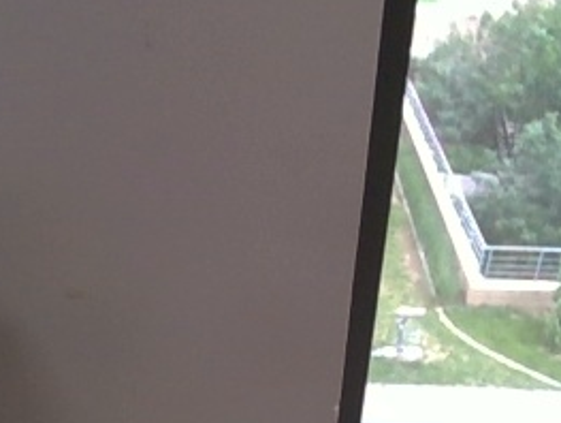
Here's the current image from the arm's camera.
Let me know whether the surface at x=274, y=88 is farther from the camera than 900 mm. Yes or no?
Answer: no
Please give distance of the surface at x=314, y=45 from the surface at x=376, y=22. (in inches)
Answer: 1.4 in
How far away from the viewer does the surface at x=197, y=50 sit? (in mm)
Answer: 489 mm
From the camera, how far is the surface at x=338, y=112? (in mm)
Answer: 509 mm
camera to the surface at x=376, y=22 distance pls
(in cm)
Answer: 49.0 cm
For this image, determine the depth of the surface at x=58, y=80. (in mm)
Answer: 488 mm
